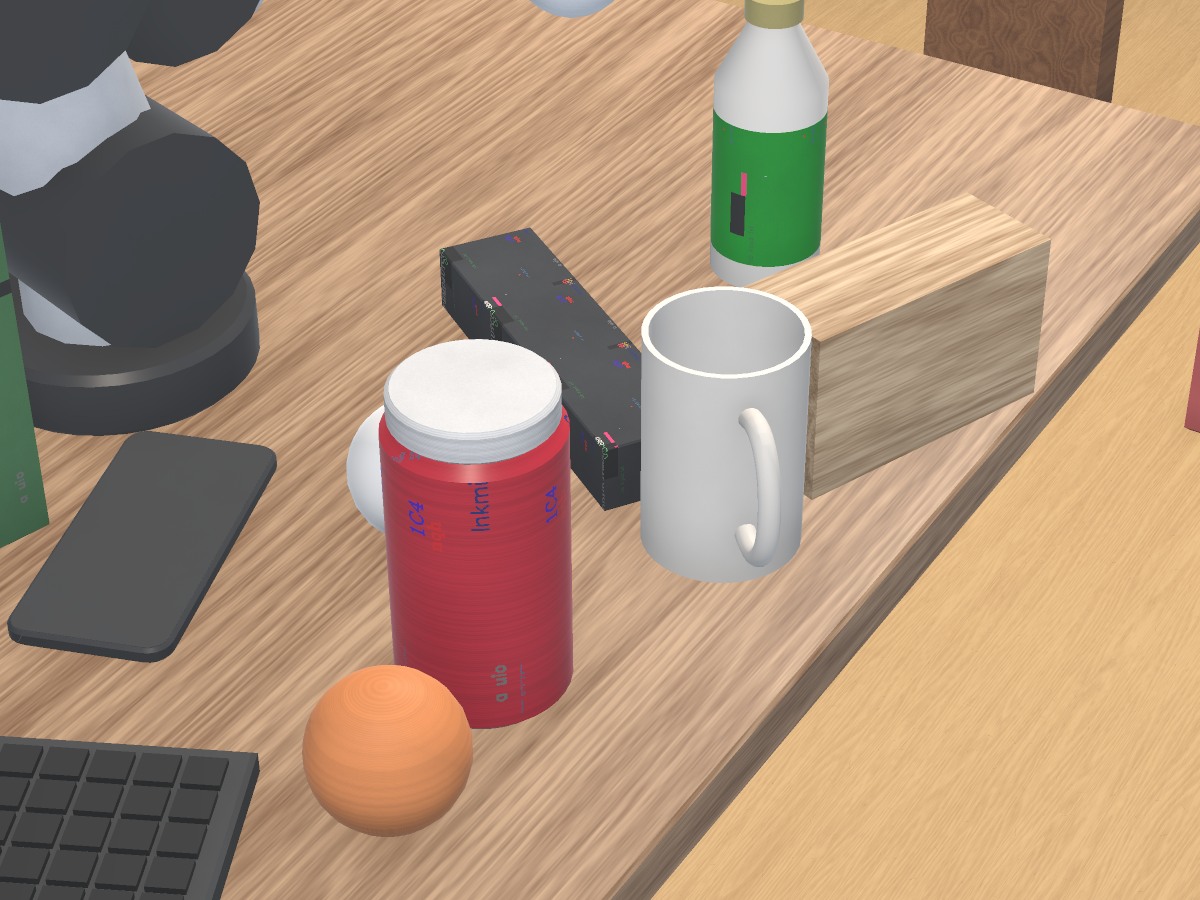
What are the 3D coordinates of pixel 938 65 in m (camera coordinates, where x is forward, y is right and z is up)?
(1.537, 0.207, 0.235)

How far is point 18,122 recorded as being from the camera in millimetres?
1135

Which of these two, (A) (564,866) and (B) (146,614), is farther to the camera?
(B) (146,614)

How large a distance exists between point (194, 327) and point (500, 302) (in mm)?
151

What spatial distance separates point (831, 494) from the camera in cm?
117.8

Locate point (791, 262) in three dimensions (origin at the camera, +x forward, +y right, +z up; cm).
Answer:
(131.8, 10.0, 9.8)

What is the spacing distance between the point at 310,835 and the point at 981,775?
1.192m

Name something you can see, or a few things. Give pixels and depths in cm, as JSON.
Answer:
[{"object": "box", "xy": [569, 336], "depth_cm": 122.5}, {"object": "mug", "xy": [723, 432], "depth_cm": 107.7}]

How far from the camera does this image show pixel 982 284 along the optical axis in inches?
46.41

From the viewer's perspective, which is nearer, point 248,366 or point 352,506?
point 352,506

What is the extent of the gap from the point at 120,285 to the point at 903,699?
1.150m

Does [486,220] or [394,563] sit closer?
[394,563]

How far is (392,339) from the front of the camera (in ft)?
4.229

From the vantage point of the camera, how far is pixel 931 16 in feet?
9.763

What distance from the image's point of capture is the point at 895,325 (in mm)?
1152

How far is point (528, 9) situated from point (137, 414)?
504mm

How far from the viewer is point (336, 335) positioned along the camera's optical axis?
1.292m

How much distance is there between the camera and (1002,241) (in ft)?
3.918
